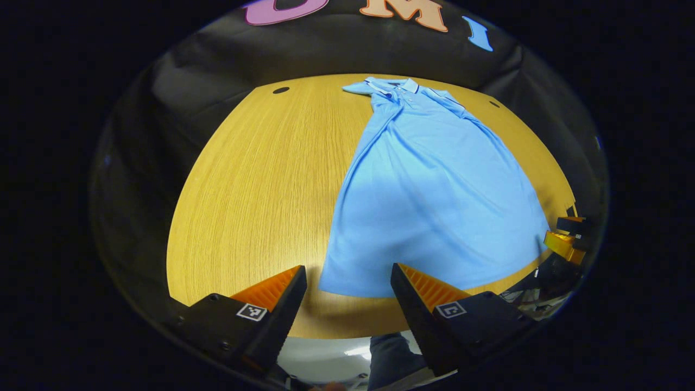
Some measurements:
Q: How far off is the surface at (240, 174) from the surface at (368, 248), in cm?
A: 21.6 centimeters
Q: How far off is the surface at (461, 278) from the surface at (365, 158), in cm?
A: 20.9 centimeters
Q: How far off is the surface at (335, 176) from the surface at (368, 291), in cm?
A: 15.7 centimeters
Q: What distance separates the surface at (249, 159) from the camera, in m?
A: 0.241 meters
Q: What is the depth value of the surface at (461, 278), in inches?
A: 5.6 inches
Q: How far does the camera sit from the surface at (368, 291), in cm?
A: 14.5 centimeters
